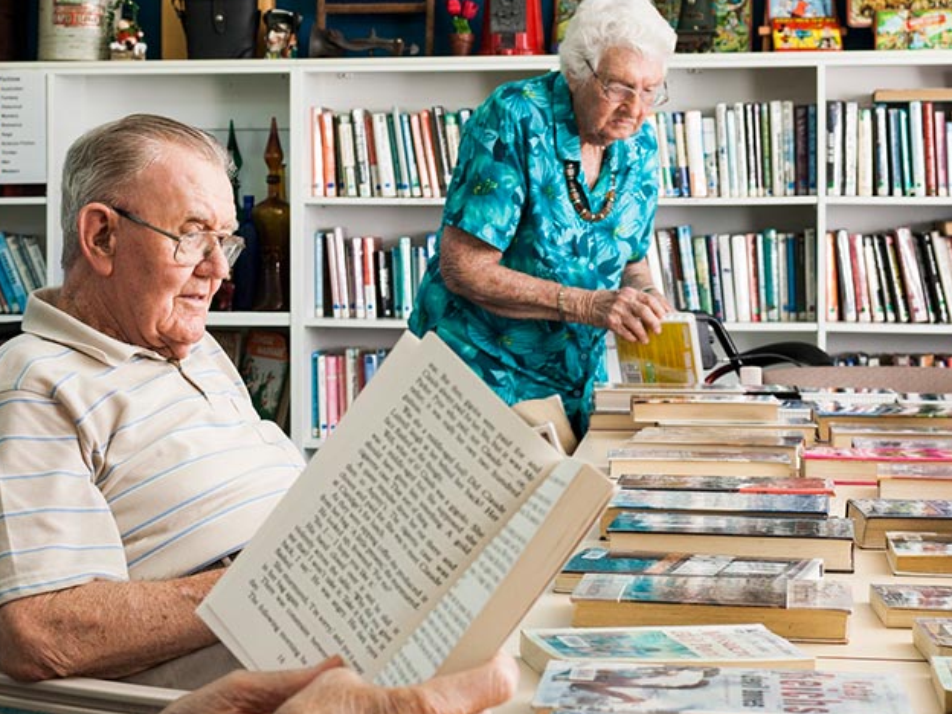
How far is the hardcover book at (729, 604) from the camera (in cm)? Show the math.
Edges: (571, 600), (852, 613)
Physical size: about 24.5 cm
Size in pixels = sqrt((852 - 571)^2 + (613 - 600)^2) = 281 px
Focal length: about 1670 px
Depth = focal length * physical size / size in pixels = 1670 * 24.5 / 281 = 145.6 cm
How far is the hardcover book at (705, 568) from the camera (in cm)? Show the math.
Edges: (558, 575), (821, 561)
Physical size: about 25.7 cm
Size in pixels = sqrt((821 - 558)^2 + (575 - 561)^2) = 263 px
Depth = focal length * physical size / size in pixels = 1670 * 25.7 / 263 = 163.2 cm
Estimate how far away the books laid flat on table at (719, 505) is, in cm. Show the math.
Edges: (609, 503), (832, 502)
Physical size: about 25.8 cm
Size in pixels = sqrt((832 - 609)^2 + (503 - 502)^2) = 223 px
Depth = focal length * physical size / size in pixels = 1670 * 25.8 / 223 = 193.2 cm
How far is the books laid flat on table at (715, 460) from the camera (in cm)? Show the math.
Edges: (608, 459), (799, 461)
Physical size: about 27.1 cm
Size in pixels = sqrt((799 - 608)^2 + (461 - 459)^2) = 191 px
Depth = focal length * physical size / size in pixels = 1670 * 27.1 / 191 = 236.9 cm
